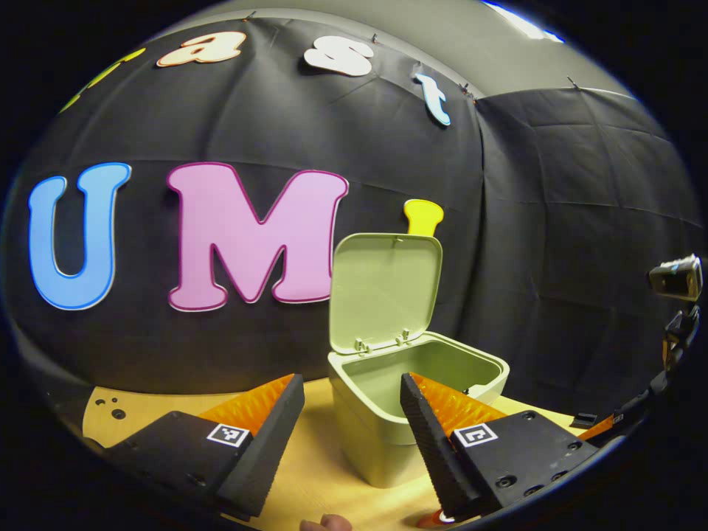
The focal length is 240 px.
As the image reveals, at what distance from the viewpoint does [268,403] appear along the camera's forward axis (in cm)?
9.7

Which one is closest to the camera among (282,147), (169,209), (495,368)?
(495,368)

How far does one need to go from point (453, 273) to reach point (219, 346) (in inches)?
27.74

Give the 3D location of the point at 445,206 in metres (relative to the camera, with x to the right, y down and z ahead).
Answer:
(0.281, -0.208, 0.674)

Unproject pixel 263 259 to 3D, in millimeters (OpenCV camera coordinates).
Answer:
(-173, -15, 429)

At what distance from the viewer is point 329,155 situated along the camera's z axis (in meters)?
0.47

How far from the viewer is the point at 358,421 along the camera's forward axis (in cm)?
22.9

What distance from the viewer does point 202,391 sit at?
1.300ft

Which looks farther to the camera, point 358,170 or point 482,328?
point 482,328

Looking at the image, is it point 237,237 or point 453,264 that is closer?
point 237,237

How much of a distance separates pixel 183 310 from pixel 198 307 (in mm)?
33

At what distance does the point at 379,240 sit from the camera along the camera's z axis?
0.32 metres

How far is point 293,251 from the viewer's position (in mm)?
460

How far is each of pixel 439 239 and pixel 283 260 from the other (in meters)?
0.46

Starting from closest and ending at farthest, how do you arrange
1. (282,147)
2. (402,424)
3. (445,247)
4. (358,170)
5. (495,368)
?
1. (402,424)
2. (495,368)
3. (282,147)
4. (358,170)
5. (445,247)

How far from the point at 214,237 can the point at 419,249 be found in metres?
0.35

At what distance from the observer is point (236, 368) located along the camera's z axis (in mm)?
432

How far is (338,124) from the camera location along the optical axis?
466 millimetres

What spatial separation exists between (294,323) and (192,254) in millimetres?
266

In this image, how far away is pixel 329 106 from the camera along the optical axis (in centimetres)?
44.3

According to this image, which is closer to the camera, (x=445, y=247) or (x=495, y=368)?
(x=495, y=368)

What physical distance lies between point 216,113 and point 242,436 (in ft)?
1.79

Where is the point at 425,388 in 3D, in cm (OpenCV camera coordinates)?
(4.2, 8.1, 11.7)
